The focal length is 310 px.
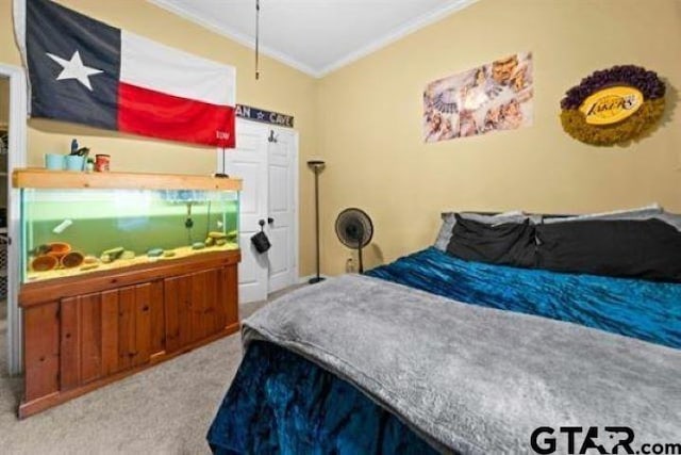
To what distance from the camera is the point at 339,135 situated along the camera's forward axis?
3953 mm

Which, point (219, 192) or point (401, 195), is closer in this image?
point (219, 192)

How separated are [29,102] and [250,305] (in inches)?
94.9

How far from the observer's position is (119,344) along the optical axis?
195 cm

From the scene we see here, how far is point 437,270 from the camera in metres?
1.92

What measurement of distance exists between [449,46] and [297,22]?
59.7 inches

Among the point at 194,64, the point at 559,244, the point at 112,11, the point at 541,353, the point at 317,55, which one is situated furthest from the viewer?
the point at 317,55

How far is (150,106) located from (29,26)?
2.61 ft

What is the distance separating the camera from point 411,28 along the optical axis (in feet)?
10.4

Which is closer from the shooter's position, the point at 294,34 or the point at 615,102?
the point at 615,102

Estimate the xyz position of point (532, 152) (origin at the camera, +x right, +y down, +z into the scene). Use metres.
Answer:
(1.55, -0.60, 2.47)

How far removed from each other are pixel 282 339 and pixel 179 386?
134 cm

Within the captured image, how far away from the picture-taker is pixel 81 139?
2.33m

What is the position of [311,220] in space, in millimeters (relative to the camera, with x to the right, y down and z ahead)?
(-407, -104, 4250)

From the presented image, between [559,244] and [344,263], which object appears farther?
[344,263]

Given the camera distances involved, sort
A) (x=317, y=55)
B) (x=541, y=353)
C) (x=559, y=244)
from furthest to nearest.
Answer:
(x=317, y=55)
(x=559, y=244)
(x=541, y=353)

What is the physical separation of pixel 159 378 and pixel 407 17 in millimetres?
3739

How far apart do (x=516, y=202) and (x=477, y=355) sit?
2.18 m

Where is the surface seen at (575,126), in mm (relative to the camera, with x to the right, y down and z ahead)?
(1708, -736, 2223)

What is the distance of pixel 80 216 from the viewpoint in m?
1.89

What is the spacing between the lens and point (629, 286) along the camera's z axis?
155cm

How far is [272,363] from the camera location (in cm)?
113

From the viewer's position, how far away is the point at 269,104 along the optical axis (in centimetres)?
365
